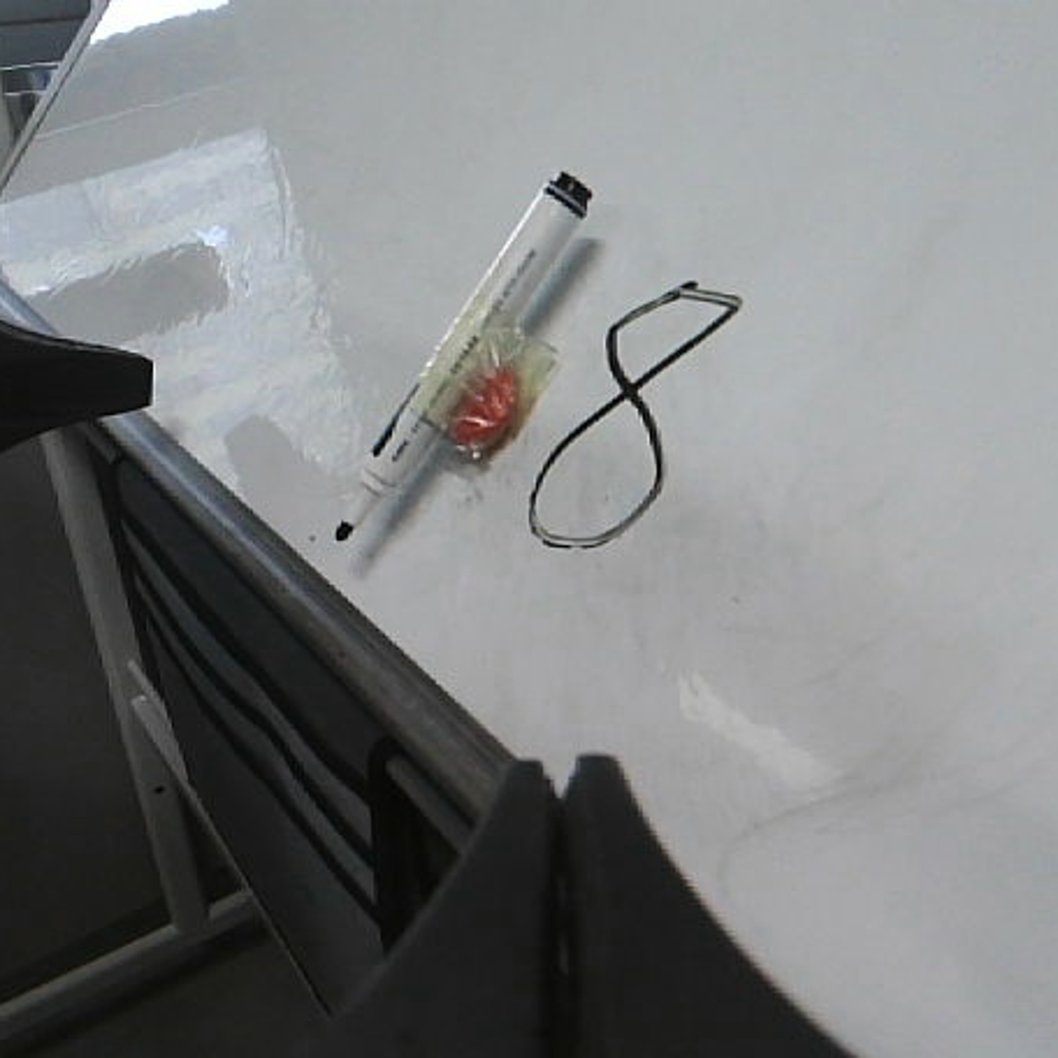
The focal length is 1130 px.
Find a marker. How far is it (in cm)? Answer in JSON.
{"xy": [546, 226], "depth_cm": 34.9}
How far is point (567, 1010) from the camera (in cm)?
8.9
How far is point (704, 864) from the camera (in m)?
0.27
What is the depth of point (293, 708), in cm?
44.2
